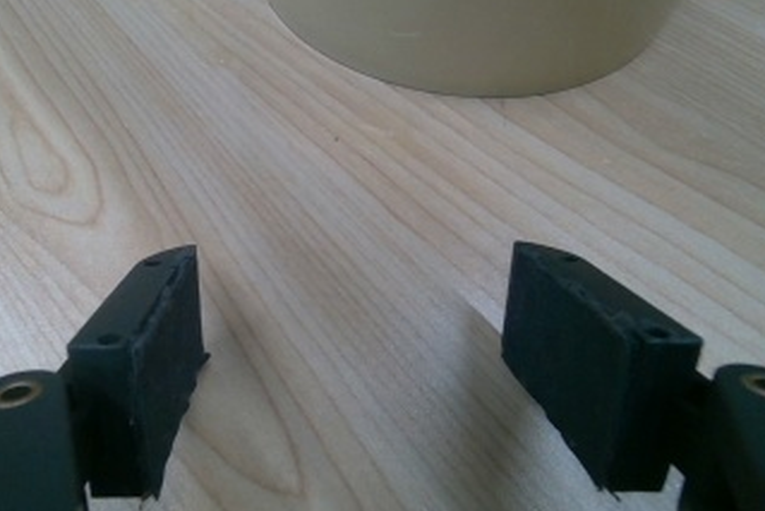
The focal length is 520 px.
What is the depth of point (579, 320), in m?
0.071
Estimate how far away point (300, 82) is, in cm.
14.6
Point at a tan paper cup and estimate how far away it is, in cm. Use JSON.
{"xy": [473, 25], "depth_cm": 12.6}
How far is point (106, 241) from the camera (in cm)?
12.0
